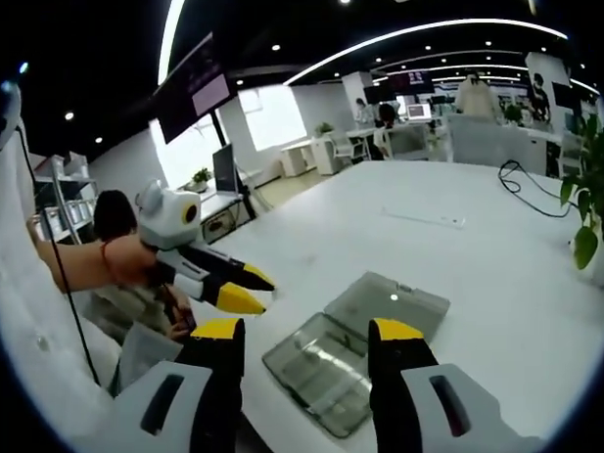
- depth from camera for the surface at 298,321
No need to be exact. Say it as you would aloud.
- thirty-four centimetres
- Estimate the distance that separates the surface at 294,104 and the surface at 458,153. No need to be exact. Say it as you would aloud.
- five hundred twenty-five centimetres
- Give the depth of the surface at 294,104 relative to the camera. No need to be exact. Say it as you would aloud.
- five hundred fourteen centimetres
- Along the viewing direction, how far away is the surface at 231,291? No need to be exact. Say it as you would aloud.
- nineteen centimetres
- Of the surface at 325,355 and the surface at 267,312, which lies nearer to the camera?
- the surface at 325,355
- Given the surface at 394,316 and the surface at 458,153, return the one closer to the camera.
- the surface at 394,316
